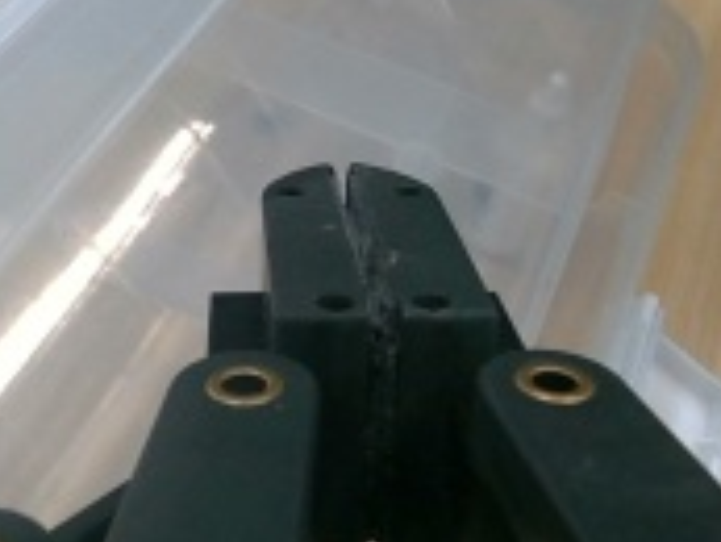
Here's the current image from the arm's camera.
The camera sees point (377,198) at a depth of 13 centimeters.
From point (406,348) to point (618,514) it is 3 centimeters.
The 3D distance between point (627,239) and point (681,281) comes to 13 centimeters.
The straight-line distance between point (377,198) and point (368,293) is 3 centimeters.
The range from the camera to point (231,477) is 7 centimeters.
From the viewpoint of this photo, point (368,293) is 10 centimeters away.
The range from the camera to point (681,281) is 39 centimeters.
